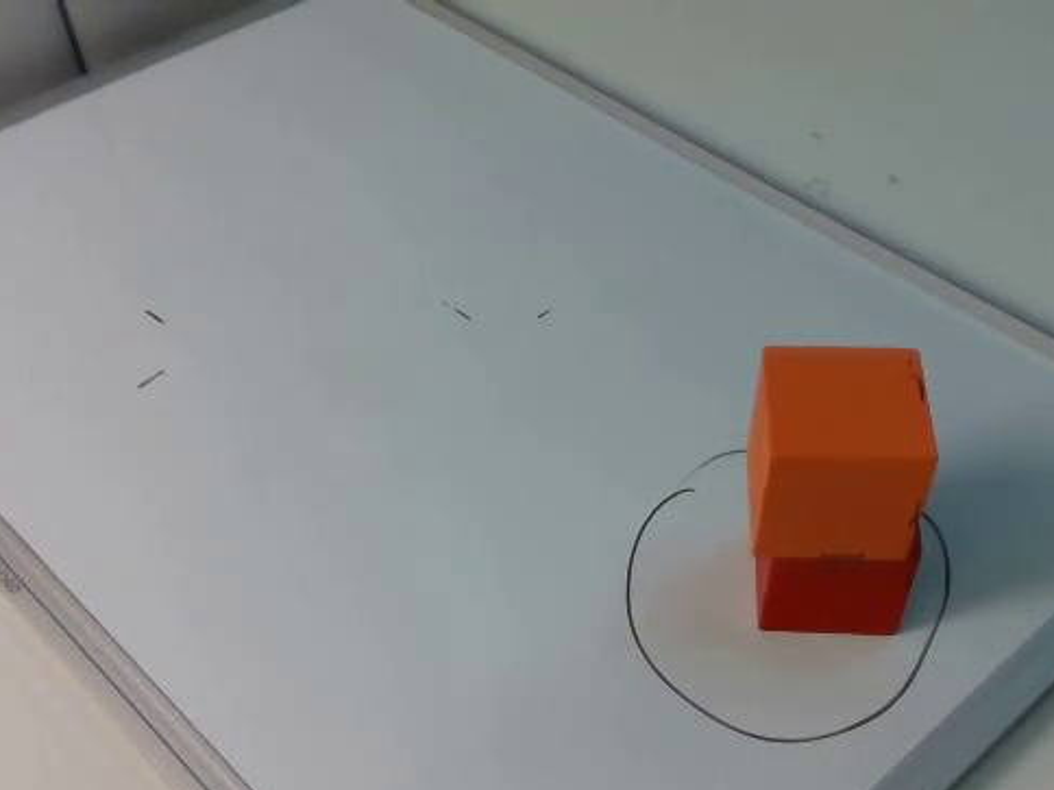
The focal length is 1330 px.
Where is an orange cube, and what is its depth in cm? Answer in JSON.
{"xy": [839, 447], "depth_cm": 40.2}
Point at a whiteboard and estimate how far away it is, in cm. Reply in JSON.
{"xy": [336, 338], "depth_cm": 58.2}
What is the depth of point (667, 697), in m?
0.462
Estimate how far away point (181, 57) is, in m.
0.735
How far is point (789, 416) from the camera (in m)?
0.410
